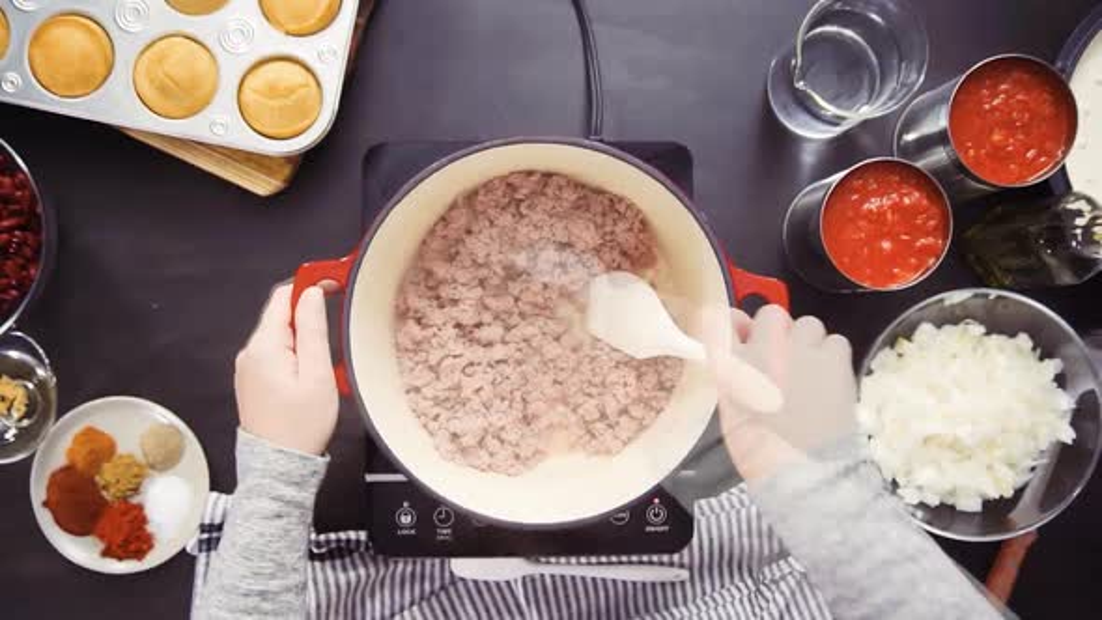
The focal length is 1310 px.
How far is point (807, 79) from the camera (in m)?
0.954
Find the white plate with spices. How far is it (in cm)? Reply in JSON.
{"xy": [126, 441], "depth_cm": 95.1}
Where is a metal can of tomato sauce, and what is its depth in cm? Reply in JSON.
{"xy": [990, 127], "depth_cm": 90.2}
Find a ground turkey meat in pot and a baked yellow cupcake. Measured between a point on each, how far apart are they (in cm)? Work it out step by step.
Ground turkey meat in pot: pixel (523, 325), depth: about 87.1 cm
Baked yellow cupcake: pixel (70, 55), depth: about 90.2 cm
Offset across the image: about 36.4 cm
Depth offset = 90.2 - 87.1 = 3.1 cm
Total distance = sqrt(offset across the image^2 + depth offset^2) = sqrt(36.4^2 + 3.1^2) = 36.5 cm
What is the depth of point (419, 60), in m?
0.956
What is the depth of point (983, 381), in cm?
92.3
